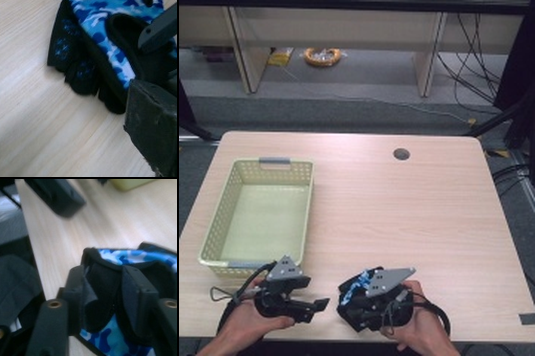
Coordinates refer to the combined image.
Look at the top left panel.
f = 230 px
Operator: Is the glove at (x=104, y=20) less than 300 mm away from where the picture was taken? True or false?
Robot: true
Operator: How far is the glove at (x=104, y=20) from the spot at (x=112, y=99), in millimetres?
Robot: 55 mm
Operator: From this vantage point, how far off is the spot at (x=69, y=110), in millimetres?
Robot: 157 mm
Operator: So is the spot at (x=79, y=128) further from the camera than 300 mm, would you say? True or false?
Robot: false
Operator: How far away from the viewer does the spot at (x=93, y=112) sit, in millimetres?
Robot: 164 mm
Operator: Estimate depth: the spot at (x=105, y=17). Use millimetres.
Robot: 162 mm
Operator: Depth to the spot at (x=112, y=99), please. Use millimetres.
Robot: 165 mm
